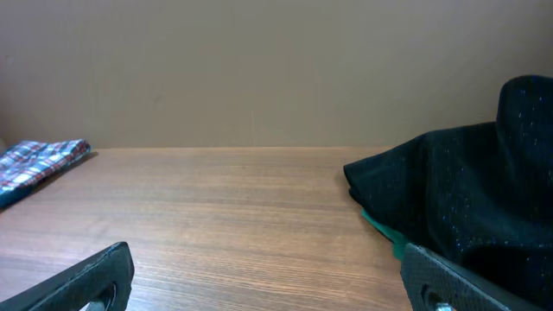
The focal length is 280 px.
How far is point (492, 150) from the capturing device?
355mm

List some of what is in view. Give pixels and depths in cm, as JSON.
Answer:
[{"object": "plaid clothes", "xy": [35, 162], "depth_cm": 62.4}]

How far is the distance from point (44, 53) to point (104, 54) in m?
0.18

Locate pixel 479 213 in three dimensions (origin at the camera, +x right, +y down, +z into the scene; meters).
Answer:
(0.188, 0.054, 0.254)

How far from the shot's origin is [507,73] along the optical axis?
0.48 m

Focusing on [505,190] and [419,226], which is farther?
[419,226]

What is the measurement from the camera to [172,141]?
71.5 centimetres

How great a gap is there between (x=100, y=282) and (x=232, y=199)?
1.304ft

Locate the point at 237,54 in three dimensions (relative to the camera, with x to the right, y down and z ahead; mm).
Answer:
(-75, -206, 577)

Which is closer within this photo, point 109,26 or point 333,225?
point 333,225

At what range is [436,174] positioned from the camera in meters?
0.32

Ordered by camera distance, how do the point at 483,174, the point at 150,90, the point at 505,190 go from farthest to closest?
1. the point at 150,90
2. the point at 483,174
3. the point at 505,190

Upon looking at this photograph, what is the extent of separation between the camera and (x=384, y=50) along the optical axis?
51.2 cm

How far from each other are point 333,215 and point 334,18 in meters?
0.35

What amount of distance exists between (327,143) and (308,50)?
0.20 meters

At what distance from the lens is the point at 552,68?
46.7cm

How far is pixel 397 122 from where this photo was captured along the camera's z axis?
1.858ft

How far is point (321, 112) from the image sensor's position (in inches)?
23.36
